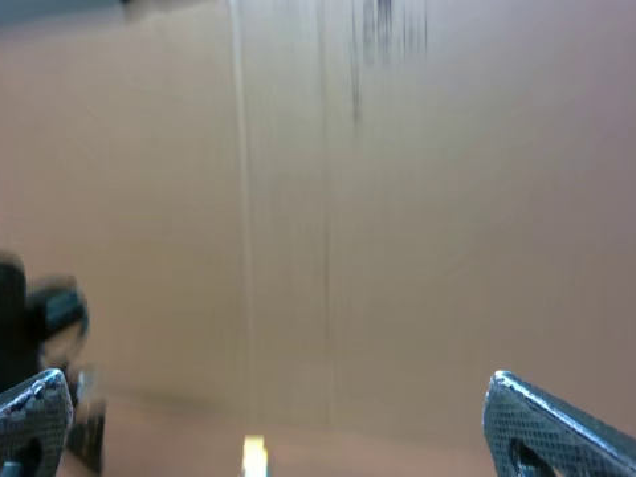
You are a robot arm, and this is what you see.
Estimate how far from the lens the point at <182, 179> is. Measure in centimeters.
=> 74.9 cm
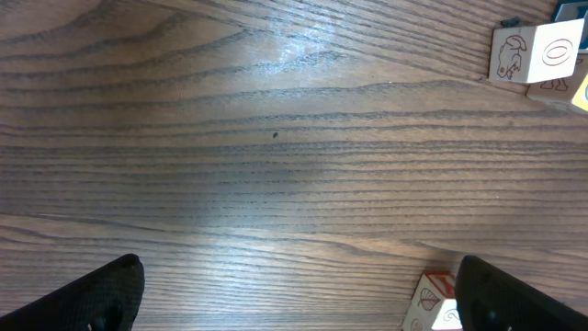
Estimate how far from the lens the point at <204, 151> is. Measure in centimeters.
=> 17.3 cm
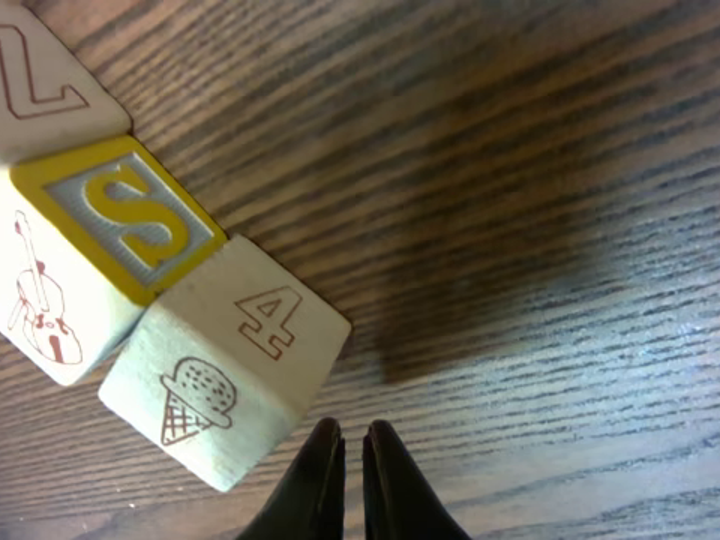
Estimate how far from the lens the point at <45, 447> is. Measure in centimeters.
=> 15.7 cm
